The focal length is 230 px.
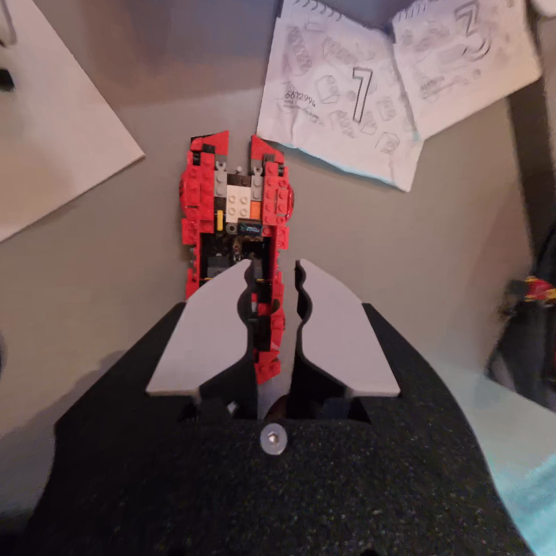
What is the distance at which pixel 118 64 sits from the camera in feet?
0.462

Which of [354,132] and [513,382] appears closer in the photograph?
[354,132]

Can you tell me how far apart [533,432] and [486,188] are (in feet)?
1.062

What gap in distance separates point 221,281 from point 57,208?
12.8 cm

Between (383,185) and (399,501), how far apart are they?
0.206 meters

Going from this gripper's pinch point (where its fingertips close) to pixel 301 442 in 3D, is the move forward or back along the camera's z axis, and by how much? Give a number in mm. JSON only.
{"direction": "back", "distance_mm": 95}

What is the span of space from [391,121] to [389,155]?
1.00 inches

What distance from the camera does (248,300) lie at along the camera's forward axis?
0.346 ft

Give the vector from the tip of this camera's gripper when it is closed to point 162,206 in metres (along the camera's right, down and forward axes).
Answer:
(-0.078, -0.040, 0.016)

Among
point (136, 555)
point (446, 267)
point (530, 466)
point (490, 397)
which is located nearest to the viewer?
point (136, 555)

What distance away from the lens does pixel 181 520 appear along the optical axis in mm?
40

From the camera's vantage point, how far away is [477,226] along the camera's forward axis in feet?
0.741

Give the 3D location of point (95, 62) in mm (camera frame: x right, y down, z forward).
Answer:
(-108, -128, 138)

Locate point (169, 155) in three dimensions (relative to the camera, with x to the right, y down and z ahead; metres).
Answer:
(-0.072, -0.082, 0.156)

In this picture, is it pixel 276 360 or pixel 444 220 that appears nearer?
pixel 276 360

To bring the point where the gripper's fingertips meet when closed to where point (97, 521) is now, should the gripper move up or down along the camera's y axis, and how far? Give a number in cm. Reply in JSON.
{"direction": "down", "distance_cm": 5.1}

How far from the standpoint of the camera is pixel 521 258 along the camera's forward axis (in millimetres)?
246

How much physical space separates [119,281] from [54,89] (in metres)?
0.117

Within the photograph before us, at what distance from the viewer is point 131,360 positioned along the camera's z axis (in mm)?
71

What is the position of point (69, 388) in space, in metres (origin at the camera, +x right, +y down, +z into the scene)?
(-0.149, 0.079, 0.167)

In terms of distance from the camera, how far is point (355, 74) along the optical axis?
17.2 cm

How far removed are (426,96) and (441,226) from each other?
106 millimetres

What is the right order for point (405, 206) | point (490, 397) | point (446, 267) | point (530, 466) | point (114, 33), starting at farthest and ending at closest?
point (530, 466)
point (490, 397)
point (446, 267)
point (405, 206)
point (114, 33)

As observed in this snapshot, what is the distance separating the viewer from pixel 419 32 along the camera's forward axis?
0.175 meters

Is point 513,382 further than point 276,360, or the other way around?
point 513,382

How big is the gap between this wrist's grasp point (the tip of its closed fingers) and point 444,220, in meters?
0.177

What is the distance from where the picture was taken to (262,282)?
168 millimetres
